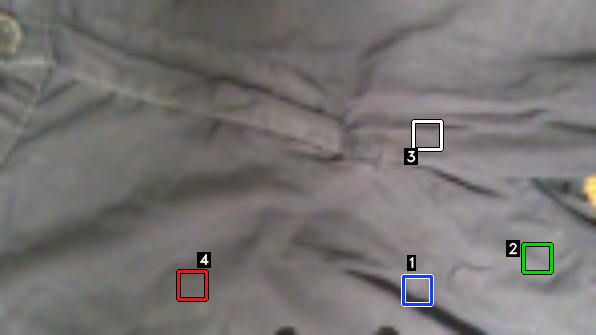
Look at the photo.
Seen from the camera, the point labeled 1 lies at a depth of 26.2 centimeters.
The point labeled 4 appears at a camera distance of 24.4 centimeters.
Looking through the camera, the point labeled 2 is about 27.2 centimeters away.
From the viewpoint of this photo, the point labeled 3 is 25.4 centimeters away.
